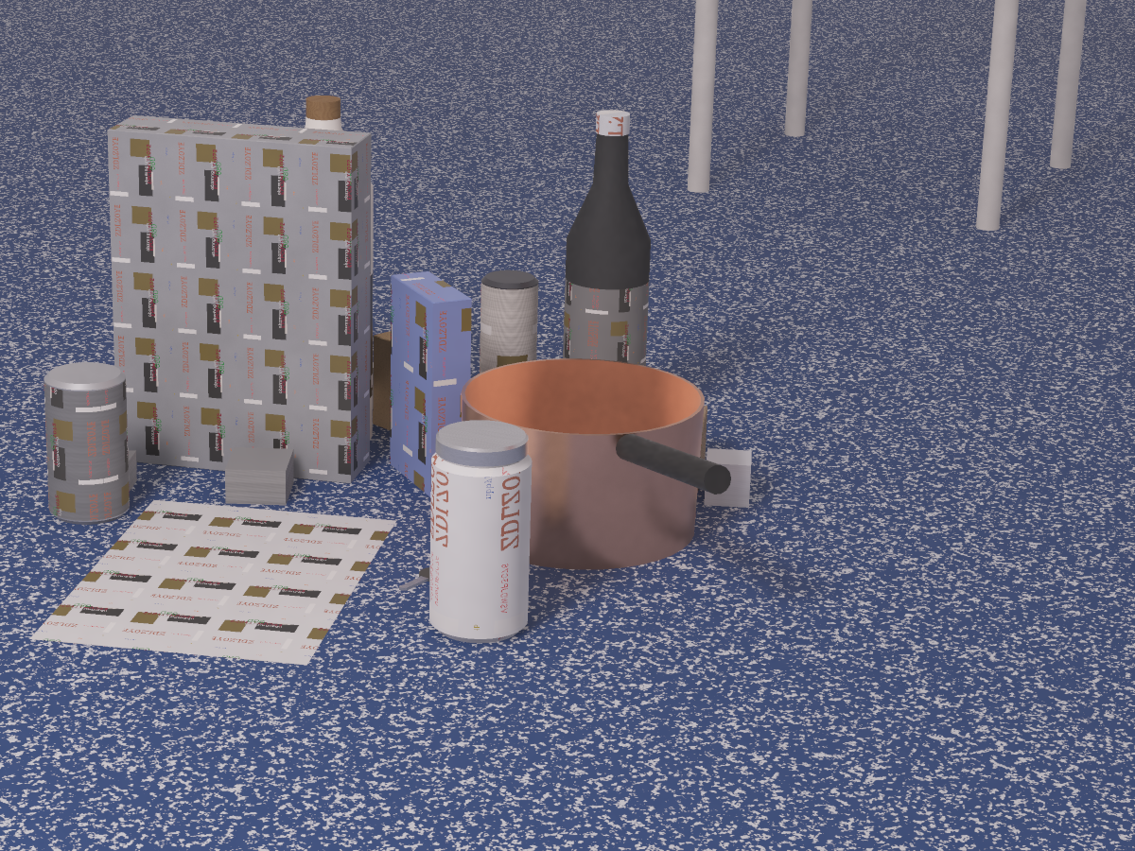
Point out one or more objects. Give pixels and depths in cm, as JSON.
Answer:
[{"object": "can", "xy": [86, 442], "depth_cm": 206.5}, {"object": "box", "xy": [242, 291], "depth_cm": 216.4}]

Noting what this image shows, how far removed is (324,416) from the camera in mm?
2185

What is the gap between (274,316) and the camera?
2165mm

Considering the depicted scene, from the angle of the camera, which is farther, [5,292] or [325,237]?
[5,292]

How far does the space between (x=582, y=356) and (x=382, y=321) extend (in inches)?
17.17

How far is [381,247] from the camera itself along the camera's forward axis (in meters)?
2.94

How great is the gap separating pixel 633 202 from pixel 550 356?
0.34 meters

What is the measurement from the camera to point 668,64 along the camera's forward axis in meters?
4.05

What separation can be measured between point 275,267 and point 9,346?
50.5cm

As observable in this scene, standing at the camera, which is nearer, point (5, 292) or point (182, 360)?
point (182, 360)

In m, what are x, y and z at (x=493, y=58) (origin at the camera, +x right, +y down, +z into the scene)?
(-0.119, -0.587, 4.057)

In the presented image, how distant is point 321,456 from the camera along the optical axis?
86.52 inches

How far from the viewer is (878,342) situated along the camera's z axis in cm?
264.5

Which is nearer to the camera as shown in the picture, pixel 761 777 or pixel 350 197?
pixel 761 777

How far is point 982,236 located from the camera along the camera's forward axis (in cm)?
307.3

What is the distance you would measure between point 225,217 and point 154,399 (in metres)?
0.18

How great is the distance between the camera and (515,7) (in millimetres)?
4515

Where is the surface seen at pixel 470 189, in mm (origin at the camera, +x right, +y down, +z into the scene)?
(-123, -299, 3223)
